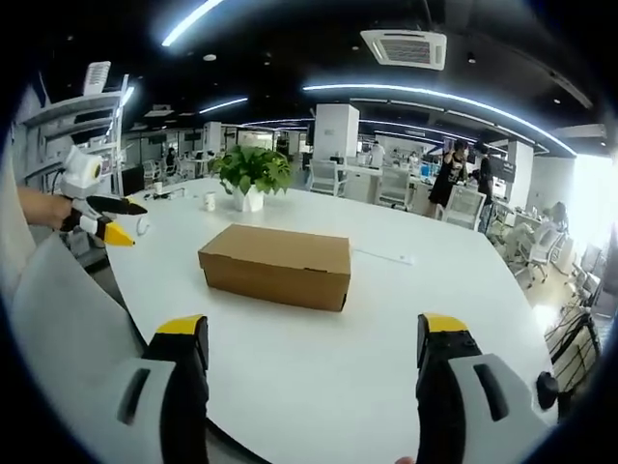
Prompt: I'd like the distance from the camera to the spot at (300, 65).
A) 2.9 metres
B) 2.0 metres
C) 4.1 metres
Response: A

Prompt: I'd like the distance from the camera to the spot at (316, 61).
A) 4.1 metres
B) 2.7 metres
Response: B

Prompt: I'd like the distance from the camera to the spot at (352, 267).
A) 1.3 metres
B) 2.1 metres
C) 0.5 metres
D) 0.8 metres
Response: C

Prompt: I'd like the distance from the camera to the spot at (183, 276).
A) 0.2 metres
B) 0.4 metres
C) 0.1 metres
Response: B

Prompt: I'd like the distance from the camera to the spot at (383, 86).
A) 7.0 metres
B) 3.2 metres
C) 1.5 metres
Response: B

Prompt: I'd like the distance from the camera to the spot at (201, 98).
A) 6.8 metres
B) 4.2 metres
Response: B

